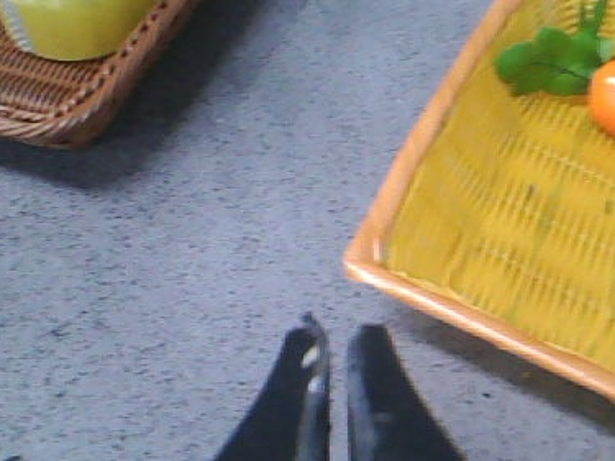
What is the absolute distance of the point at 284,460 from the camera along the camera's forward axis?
81mm

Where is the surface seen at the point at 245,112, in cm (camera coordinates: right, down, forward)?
(-4.0, -7.6, 51.4)

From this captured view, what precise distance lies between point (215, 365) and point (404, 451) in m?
0.340

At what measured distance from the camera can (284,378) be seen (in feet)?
0.319

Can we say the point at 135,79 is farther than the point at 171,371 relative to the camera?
Yes

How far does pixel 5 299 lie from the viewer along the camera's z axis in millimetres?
446

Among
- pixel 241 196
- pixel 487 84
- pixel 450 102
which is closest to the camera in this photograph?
pixel 450 102

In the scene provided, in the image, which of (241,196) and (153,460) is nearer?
(153,460)

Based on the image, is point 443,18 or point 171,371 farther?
point 443,18

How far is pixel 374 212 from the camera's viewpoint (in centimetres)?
38.0

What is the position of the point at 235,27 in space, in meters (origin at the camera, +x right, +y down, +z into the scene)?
(-0.051, -0.145, 0.563)

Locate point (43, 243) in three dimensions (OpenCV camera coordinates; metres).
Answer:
(-0.151, 0.007, 0.466)

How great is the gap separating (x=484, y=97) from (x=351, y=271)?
146 mm

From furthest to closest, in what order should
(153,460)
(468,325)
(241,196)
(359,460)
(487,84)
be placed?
(241,196) > (487,84) > (153,460) > (468,325) > (359,460)

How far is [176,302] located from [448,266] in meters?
0.146

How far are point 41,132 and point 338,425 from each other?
37.7 centimetres

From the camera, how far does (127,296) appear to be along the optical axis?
441mm

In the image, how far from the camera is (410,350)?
0.409 meters

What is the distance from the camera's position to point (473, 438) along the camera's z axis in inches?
15.01

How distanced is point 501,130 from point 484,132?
19 mm

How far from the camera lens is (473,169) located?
0.434 m

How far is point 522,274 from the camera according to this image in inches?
16.42

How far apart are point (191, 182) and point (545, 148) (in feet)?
0.691
